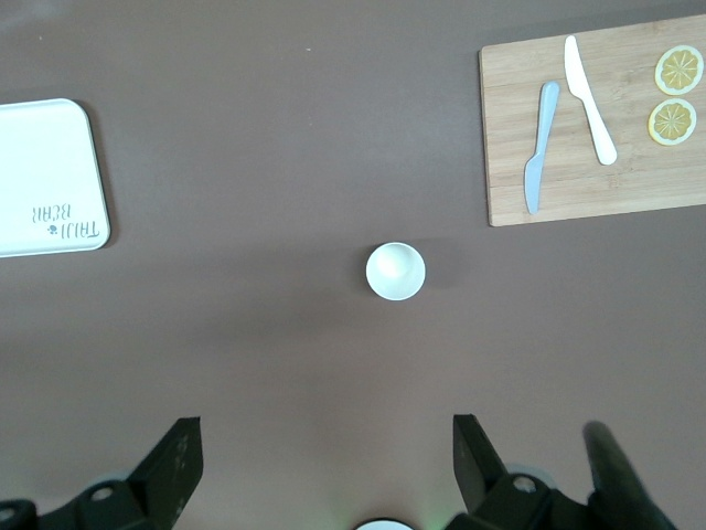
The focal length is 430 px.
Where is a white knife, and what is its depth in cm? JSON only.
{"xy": [577, 80], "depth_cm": 55.5}
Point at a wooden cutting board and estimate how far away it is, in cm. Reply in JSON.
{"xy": [653, 176], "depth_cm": 57.3}
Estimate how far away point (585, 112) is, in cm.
56.2
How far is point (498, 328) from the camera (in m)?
0.638
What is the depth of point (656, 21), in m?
0.537
